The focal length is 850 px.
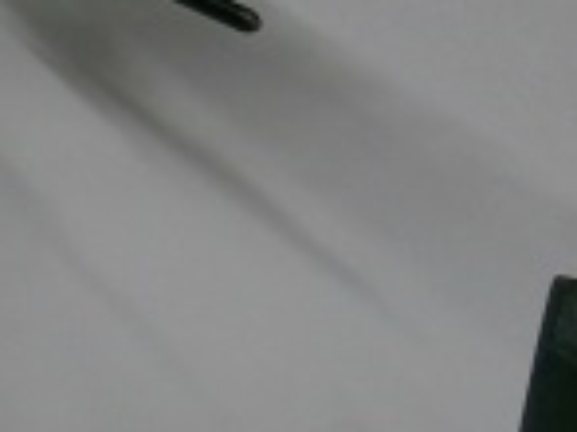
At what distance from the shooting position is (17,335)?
22.3 centimetres

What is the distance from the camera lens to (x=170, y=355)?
0.225m

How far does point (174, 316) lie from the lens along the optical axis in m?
0.237

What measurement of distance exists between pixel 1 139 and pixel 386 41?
170 millimetres

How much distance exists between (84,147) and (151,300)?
81 millimetres

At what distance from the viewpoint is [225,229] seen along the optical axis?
27.0 centimetres

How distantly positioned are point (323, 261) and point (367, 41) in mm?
144

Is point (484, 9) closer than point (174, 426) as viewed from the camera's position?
No

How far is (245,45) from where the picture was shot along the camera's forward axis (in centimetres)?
36.7

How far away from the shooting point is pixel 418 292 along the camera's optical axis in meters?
0.257

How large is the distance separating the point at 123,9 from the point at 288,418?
231mm

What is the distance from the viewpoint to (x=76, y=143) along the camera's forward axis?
29.8 centimetres

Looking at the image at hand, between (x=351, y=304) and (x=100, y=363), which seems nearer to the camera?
(x=100, y=363)

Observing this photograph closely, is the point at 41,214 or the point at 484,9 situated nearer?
the point at 41,214

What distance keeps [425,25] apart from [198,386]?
0.231 m

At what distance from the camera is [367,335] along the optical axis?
241 millimetres

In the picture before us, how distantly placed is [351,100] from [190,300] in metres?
0.127

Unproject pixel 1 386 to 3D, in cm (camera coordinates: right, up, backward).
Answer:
(-7.4, -4.4, -20.9)

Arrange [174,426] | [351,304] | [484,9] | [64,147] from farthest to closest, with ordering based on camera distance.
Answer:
[484,9]
[64,147]
[351,304]
[174,426]

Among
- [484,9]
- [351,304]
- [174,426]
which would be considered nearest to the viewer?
[174,426]

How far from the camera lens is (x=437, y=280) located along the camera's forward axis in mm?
263

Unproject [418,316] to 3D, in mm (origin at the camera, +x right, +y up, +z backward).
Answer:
(35, -28, -250)

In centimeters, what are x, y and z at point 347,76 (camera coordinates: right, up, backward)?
(2.1, 5.4, -35.2)
